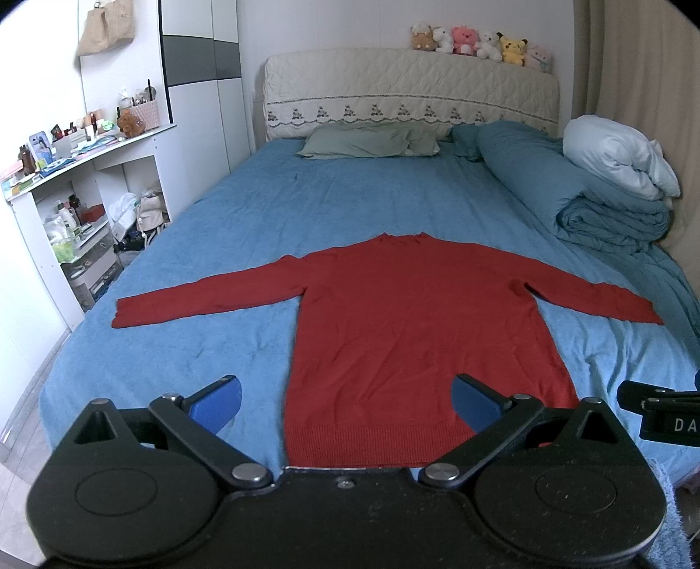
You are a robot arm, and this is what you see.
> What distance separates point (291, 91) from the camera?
Roughly 161.9 cm
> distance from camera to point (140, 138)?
Roughly 87.2 cm
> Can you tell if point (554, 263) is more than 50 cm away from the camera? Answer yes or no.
Yes
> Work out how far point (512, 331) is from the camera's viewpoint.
Roughly 51.0 cm
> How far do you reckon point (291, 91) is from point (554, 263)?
Roughly 174.2 cm
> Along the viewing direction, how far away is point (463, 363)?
Roughly 46.7 cm
